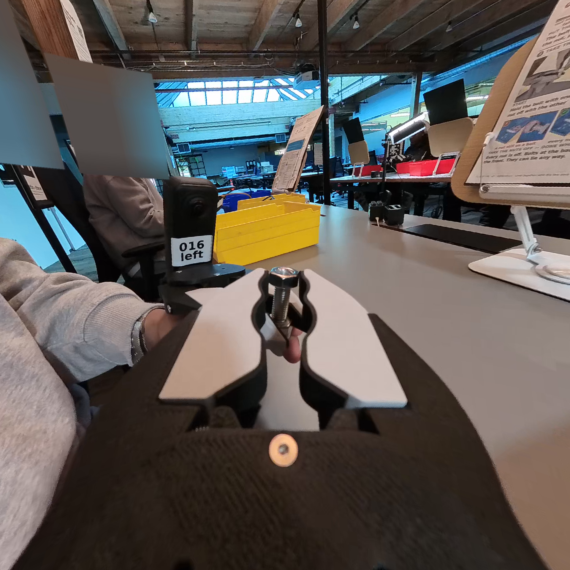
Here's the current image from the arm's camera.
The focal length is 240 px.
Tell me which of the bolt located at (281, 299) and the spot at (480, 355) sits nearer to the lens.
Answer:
bolt located at (281, 299)
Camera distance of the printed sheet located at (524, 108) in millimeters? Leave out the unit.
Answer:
340
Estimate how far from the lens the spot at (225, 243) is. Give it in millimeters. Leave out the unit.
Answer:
533
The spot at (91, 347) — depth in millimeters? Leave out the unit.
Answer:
270
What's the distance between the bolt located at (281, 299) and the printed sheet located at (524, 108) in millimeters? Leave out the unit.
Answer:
472
